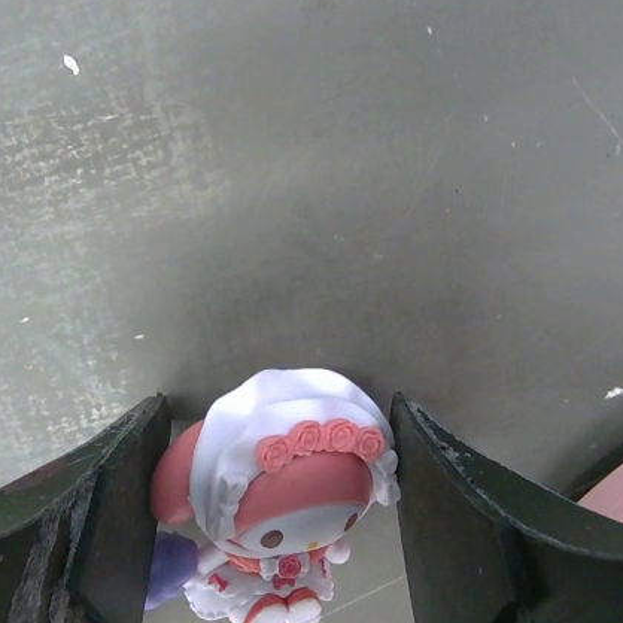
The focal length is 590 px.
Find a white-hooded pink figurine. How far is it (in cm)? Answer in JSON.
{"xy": [288, 459], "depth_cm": 11.8}
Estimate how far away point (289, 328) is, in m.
0.148
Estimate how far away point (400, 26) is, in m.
0.127
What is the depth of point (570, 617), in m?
0.055
